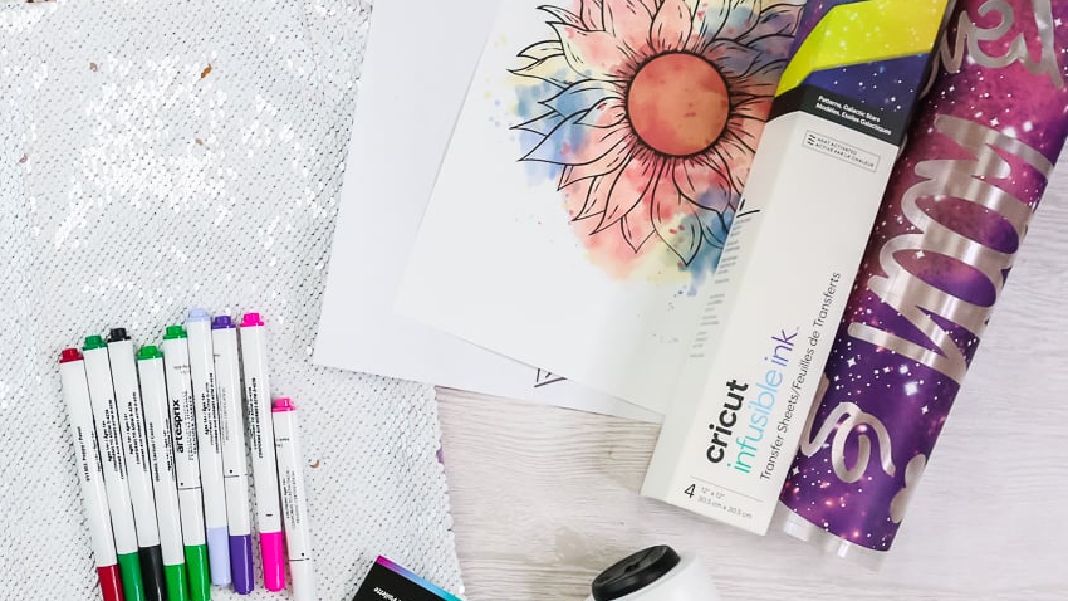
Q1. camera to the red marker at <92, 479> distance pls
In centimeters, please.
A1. Around 61.5 cm

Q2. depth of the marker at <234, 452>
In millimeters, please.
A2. Around 618 mm

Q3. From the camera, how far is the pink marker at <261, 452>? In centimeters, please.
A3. Around 62.1 cm

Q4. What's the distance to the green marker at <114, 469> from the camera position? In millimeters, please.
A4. Around 616 mm

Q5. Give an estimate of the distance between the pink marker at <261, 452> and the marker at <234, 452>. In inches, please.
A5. Around 0.5 in

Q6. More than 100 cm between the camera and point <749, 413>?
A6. No

